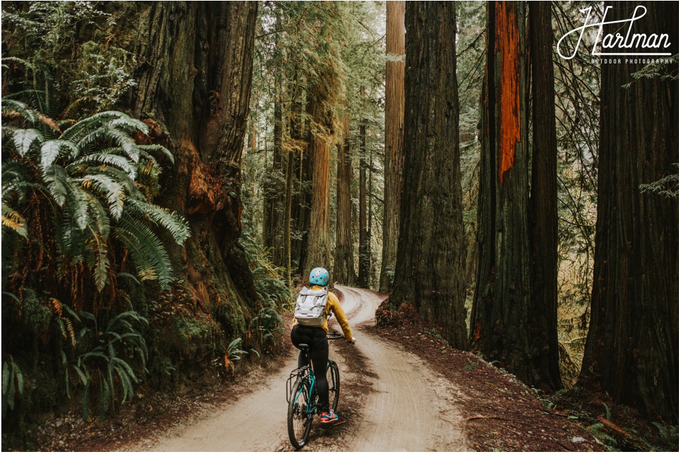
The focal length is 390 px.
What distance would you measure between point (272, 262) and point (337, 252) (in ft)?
31.1

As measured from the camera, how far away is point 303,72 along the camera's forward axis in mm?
9924

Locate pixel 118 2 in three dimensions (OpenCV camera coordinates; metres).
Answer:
(-2.89, -2.94, 5.06)

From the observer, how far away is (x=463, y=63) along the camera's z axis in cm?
1157

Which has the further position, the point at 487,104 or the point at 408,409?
the point at 487,104

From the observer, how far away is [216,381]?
4694 millimetres

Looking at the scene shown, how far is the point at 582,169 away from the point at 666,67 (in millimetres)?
3538

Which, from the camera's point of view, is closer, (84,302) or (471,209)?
(84,302)

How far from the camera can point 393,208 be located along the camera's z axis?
15674 mm

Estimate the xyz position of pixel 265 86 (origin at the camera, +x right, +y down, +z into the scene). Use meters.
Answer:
(-2.05, -3.89, 10.70)

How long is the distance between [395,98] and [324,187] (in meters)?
4.59

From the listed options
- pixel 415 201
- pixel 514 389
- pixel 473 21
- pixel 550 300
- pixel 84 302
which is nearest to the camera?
pixel 84 302

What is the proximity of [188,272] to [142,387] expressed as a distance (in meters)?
1.58

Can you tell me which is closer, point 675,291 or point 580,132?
point 675,291

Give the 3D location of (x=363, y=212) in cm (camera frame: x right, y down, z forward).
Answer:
(144, -88, 2356)

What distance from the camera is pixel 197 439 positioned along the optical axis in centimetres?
361

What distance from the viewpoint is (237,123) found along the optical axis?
6223 millimetres

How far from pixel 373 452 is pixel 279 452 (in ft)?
2.80

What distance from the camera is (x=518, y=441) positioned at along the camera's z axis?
395 cm

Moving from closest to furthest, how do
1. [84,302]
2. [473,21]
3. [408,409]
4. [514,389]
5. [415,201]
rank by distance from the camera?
[84,302] < [408,409] < [514,389] < [415,201] < [473,21]

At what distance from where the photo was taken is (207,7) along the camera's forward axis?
636cm

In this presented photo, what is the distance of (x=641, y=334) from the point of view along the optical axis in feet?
16.8

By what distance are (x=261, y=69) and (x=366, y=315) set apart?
708 centimetres
